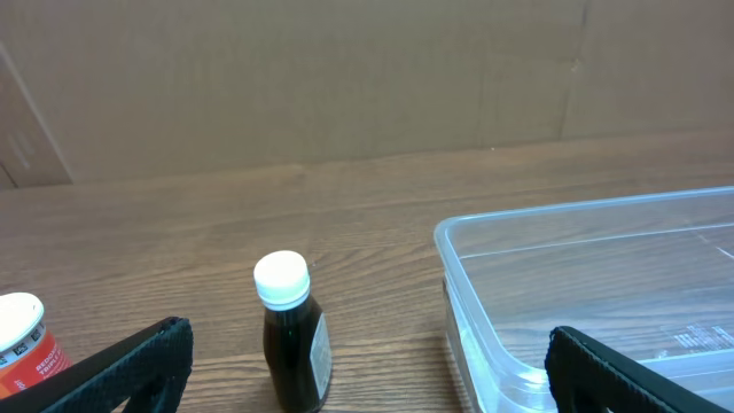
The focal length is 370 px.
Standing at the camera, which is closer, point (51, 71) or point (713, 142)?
point (51, 71)

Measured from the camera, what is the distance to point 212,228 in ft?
1.49

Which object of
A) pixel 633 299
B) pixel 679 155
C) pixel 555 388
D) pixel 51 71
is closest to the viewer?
pixel 555 388

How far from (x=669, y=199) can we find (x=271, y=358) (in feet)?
0.97

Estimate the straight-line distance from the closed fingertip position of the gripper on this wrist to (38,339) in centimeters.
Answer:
15.6

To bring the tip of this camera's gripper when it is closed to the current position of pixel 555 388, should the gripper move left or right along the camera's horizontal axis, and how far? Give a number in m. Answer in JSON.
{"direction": "right", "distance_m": 0.047}

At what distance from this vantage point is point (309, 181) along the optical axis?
55.3 centimetres

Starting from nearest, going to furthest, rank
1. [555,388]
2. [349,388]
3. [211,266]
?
1. [555,388]
2. [349,388]
3. [211,266]

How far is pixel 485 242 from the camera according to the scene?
26.4 centimetres

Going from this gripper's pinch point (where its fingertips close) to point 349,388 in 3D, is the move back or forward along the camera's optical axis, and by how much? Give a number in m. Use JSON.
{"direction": "forward", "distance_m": 0.168}

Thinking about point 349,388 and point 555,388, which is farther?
point 349,388

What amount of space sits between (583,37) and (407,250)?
17.05 inches

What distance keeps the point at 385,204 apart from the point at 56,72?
48.9 centimetres

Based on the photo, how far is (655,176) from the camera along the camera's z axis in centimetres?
50.3

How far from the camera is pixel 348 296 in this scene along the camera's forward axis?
13.52 inches

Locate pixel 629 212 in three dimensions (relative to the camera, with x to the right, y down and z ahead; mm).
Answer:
(187, 4, 266)

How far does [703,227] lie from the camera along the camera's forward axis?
0.28 meters

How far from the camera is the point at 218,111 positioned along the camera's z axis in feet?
1.82

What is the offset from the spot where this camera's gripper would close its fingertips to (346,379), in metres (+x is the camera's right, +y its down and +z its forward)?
(-0.015, 0.091, 0.175)

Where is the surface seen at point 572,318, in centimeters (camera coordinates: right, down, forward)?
(16.8, 9.1, 30.5)

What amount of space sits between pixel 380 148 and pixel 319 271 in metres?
0.29

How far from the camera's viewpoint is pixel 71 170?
0.58m

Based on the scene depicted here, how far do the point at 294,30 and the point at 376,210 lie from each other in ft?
0.90

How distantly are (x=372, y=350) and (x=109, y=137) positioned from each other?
526 mm

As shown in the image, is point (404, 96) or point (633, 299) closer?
point (633, 299)

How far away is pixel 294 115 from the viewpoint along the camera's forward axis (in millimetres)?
567

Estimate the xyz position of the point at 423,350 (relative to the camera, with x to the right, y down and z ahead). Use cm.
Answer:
(4.2, 11.1, 28.8)
